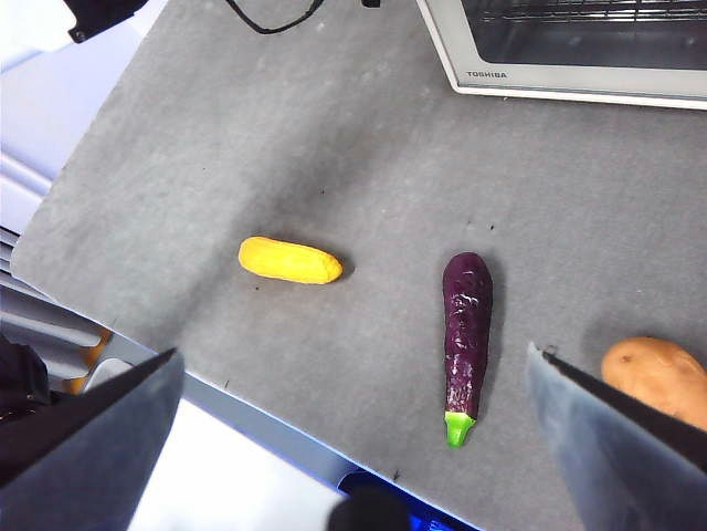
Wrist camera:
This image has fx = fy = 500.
On which side should I place a label so it sits over the potato, right or left?
Right
Does a tool sliding straight from the potato to the eggplant move toward the image's right edge?
No
If the image were mirrored left to right before planning, on which side, right or left, would the eggplant appear?
Left
